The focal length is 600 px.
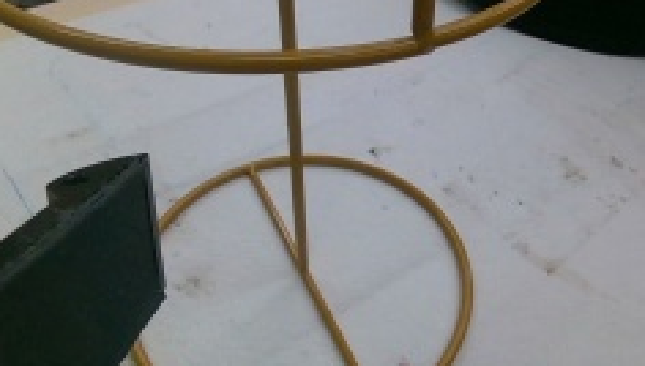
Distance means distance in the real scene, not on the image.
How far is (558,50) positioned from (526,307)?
0.232m

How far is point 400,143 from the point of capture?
0.354 meters

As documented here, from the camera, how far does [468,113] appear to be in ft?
1.223

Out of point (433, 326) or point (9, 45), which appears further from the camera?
point (9, 45)

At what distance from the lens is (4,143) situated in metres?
0.361

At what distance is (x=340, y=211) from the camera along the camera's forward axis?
31.7 centimetres

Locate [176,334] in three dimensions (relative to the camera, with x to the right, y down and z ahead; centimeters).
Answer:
(-6.3, 6.6, 27.0)

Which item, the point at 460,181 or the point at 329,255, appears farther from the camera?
the point at 460,181

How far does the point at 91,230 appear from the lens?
7.6cm

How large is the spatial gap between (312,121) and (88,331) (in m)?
0.300

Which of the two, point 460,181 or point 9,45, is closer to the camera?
point 460,181

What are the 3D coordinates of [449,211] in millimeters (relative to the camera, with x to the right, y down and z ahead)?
(69, 15, 315)

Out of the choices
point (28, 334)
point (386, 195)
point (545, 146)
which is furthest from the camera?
point (545, 146)

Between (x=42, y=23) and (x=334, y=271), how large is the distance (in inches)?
7.97

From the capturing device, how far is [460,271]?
28.6 centimetres

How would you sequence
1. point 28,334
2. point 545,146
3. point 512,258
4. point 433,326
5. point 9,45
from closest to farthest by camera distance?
point 28,334 < point 433,326 < point 512,258 < point 545,146 < point 9,45

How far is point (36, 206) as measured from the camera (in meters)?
0.325

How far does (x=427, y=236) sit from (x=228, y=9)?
10.34 inches

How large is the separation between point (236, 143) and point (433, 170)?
11.7 cm

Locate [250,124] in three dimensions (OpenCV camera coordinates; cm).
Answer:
(-4.3, -3.6, 36.9)

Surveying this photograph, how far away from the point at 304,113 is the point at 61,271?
1.019 ft

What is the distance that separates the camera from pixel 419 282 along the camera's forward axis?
0.285 m

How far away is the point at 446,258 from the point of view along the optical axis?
0.963ft
